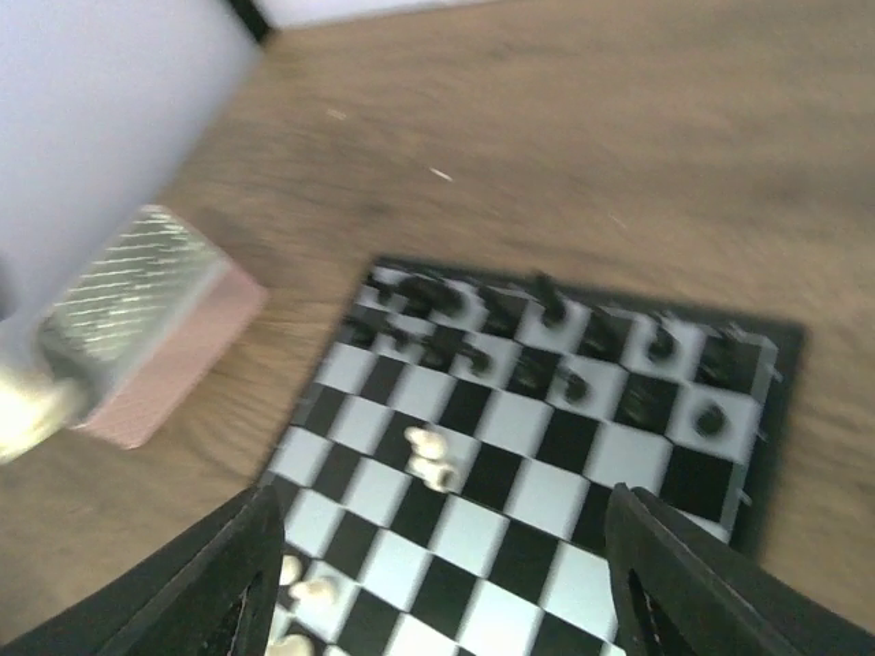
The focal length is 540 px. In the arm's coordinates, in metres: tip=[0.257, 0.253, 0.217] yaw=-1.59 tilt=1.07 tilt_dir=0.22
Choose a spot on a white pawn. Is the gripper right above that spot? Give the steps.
White pawn: at (429, 444)
Going straight down, the gripper lands at: (604, 614)
Error right in the image: about -0.082 m
Error up in the image: about 0.087 m
Image right, in the arm's axes = (cos(yaw), sin(yaw)) = (cos(-1.59), sin(-1.59)) = (-0.019, -1.000)
Image up, in the arm's axes = (-sin(yaw), cos(yaw)) = (1.000, -0.019)
Move = error right * image right + error up * image up = -0.082 * (-0.019, -1.000) + 0.087 * (1.000, -0.019) = (0.089, 0.080) m
Target = tip + move = (0.257, 0.253) + (0.089, 0.080) = (0.346, 0.333) m
Length of the move = sqrt(0.089^2 + 0.080^2) = 0.120 m
Lined up (within 0.02 m)? 0.120 >= 0.02, so no
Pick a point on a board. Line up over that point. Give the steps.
Board: at (487, 567)
Going straight down, the gripper lands at: (604, 614)
Error right in the image: about -0.054 m
Error up in the image: about 0.022 m
Image right, in the arm's axes = (cos(yaw), sin(yaw)) = (cos(-1.59), sin(-1.59)) = (-0.019, -1.000)
Image up, in the arm's axes = (-sin(yaw), cos(yaw)) = (1.000, -0.019)
Move = error right * image right + error up * image up = -0.054 * (-0.019, -1.000) + 0.022 * (1.000, -0.019) = (0.023, 0.054) m
Target = tip + move = (0.257, 0.253) + (0.023, 0.054) = (0.280, 0.307) m
Length of the move = sqrt(0.023^2 + 0.054^2) = 0.059 m
Lined up to begin with (within 0.02 m)? 0.059 >= 0.02, so no
